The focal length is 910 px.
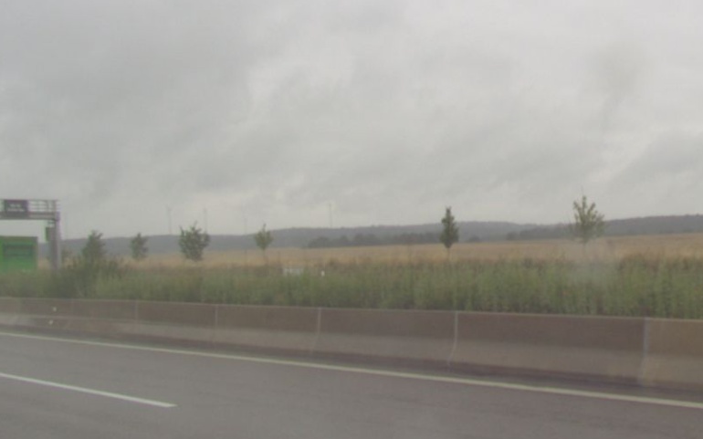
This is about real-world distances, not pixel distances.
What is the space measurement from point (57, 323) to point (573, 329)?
1724 cm

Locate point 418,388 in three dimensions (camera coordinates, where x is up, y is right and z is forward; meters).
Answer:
(-2.11, 0.87, 11.66)

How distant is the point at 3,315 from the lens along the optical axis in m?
28.5

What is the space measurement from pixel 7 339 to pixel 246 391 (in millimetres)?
14931

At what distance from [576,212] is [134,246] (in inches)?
1916

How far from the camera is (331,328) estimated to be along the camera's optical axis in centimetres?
1638

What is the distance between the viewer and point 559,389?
38.5 feet

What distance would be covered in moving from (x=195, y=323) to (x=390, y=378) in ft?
25.7

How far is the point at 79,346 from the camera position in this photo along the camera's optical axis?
846 inches

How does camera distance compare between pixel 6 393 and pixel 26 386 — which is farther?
pixel 26 386

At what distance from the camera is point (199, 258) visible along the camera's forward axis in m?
74.7

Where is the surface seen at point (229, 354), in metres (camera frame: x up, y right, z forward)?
(-2.62, -2.36, 18.67)

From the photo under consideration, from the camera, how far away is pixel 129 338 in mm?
22115

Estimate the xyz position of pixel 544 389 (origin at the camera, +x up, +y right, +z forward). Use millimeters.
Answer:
(-2292, 2664, 12329)

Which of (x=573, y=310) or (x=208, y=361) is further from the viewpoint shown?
(x=208, y=361)

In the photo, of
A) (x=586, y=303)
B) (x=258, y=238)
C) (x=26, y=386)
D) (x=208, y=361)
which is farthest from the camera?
(x=258, y=238)

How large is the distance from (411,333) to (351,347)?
1.48 metres

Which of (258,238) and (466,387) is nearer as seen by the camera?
(466,387)

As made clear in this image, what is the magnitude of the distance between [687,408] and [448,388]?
10.9ft

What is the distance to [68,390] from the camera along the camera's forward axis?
480 inches

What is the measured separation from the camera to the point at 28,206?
80301mm

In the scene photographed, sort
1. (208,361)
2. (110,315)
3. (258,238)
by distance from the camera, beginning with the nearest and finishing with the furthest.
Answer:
1. (208,361)
2. (110,315)
3. (258,238)

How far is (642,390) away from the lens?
11.0 meters
